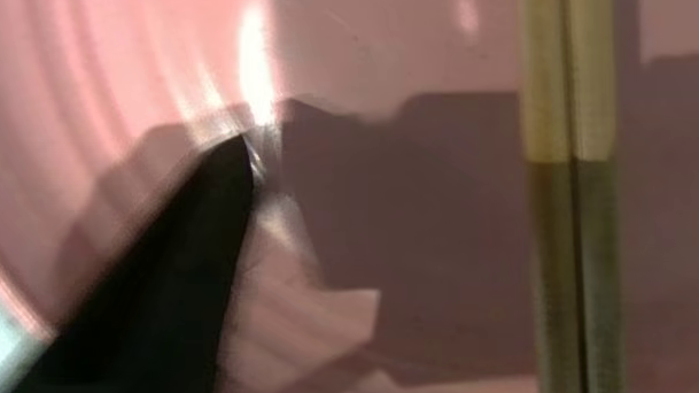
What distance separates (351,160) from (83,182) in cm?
4.8

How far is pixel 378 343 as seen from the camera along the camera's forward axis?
0.148 metres

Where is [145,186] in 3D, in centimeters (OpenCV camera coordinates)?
(-3.7, -0.2, 14.8)

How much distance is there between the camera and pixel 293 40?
0.469 ft

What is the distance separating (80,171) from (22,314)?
27 millimetres

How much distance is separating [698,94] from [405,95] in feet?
0.183

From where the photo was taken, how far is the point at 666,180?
138 millimetres

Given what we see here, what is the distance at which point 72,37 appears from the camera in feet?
0.471

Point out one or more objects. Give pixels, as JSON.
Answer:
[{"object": "chopsticks", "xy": [562, 0]}]

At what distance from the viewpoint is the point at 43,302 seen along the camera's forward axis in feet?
0.436

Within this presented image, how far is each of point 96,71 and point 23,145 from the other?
18mm

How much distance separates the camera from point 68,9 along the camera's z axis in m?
0.142

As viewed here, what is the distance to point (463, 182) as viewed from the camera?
0.472ft

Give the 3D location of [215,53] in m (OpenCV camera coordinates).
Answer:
(-0.024, -0.026, 0.145)

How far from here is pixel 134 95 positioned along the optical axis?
14.6 centimetres
